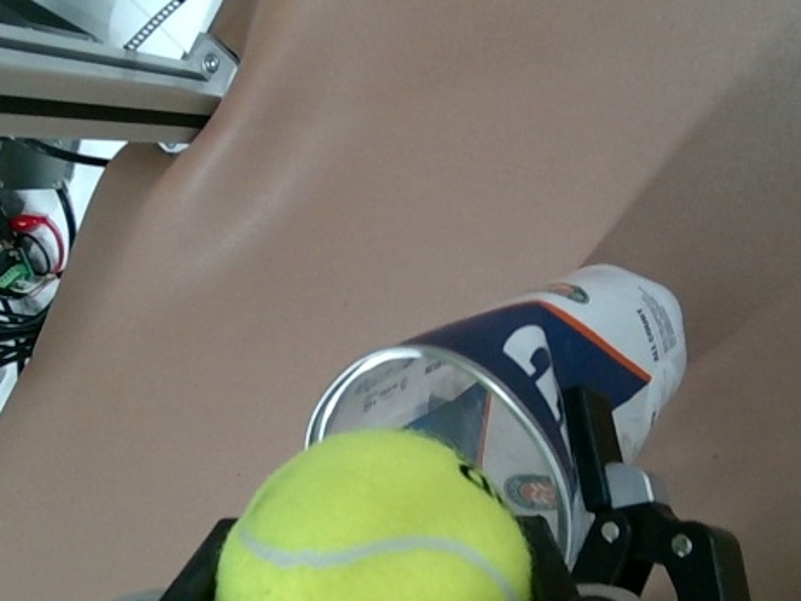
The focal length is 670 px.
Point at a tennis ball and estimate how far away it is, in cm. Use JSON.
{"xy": [374, 591], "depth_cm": 10.6}
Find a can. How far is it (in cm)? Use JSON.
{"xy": [474, 404], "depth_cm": 18.1}
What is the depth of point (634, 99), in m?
0.323
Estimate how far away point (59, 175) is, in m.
0.500
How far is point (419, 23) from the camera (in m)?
0.360
